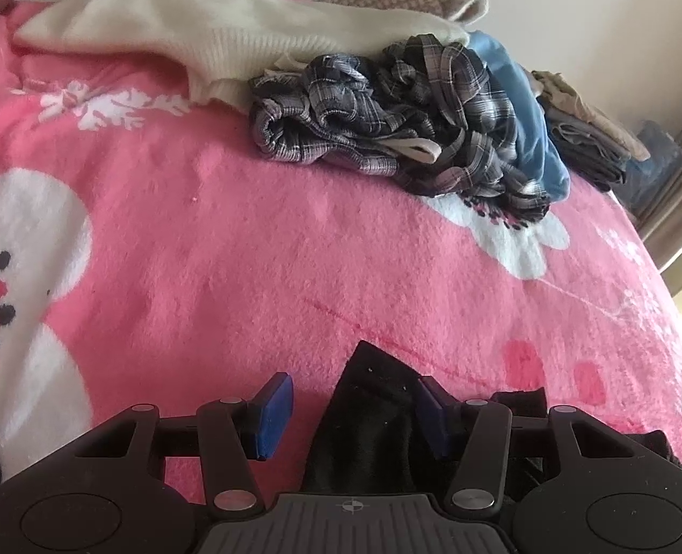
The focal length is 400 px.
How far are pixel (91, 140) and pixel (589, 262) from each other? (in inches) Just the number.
19.7

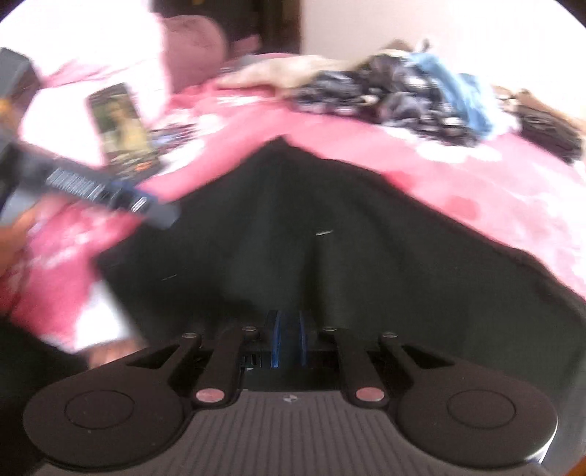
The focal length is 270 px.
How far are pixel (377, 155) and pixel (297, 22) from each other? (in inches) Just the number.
77.1

